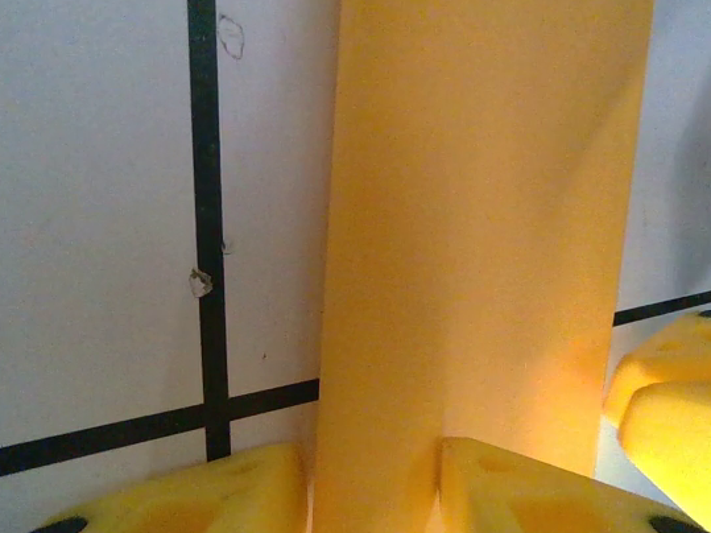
Looking through the camera, the paper located at column 488, row 215 is about 10.6 cm away.
A straight line from the spot at column 54, row 486 to the paper located at column 488, row 215 would be 8.7 cm long.
From the lens, the spot at column 190, row 74 is about 7.2 cm away.
The distance from the camera to the spot at column 71, row 279 is 6.8 cm.
The distance of the spot at column 367, row 139 from the spot at column 340, row 181 is about 0.9 cm.
Depth-wise, the spot at column 625, row 1 exceeds the spot at column 367, row 139 by 3.1 cm.
